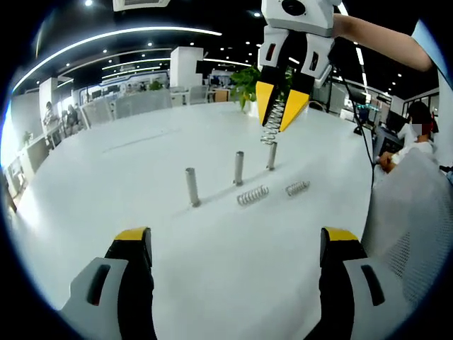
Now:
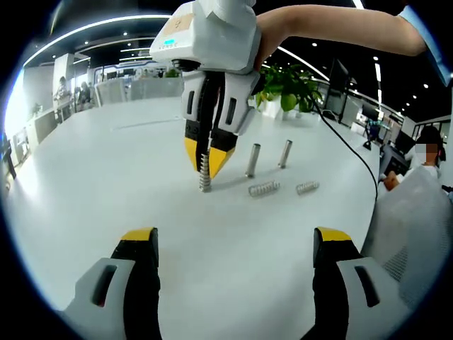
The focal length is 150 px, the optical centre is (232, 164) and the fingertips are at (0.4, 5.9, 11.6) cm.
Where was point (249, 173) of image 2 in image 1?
[237, 181]
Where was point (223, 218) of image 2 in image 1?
[215, 231]
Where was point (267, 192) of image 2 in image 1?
[256, 199]
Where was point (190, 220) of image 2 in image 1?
[184, 236]
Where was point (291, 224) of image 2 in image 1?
[283, 228]
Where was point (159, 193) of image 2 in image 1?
[153, 212]
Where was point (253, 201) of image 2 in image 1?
[242, 209]
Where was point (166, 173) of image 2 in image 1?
[158, 192]
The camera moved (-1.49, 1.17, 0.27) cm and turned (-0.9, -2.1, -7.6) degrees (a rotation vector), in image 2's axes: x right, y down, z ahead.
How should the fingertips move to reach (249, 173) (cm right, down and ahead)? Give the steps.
Same point in image 1: (237, 181)
Lens distortion: small
Without the rotation = (237, 181) rotated by (0.9, 2.1, 7.6) degrees = (240, 180)
Shift in x = 240 - 249 = -9 px, too small to triangulate
Depth ≈ 25.0 cm
Right of the camera = (x - centre x) × depth / focal length = (249 - 232) × 25.0 / 150 = 2.8 cm
Down from the camera = (y - centre y) × depth / focal length = (173 - 164) × 25.0 / 150 = 1.5 cm
From the fingertips = (right, down, depth) - fingertips = (2.8, 1.5, 25.0) - (0.4, 5.9, 11.6) = (2.4, -4.4, 13.4) cm
Between the fingers? no
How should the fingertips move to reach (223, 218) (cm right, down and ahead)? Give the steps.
Same point in image 1: (215, 231)
Lens distortion: too large to triangulate
Depth ≈ 17.2 cm
Right of the camera ≈ -1.1 cm
Down from the camera ≈ 6.4 cm
From the fingertips = (right, down, depth) - fingertips = (-1.1, 6.4, 17.2) - (0.4, 5.9, 11.6) = (-1.5, 0.5, 5.6) cm
Between the fingers? no
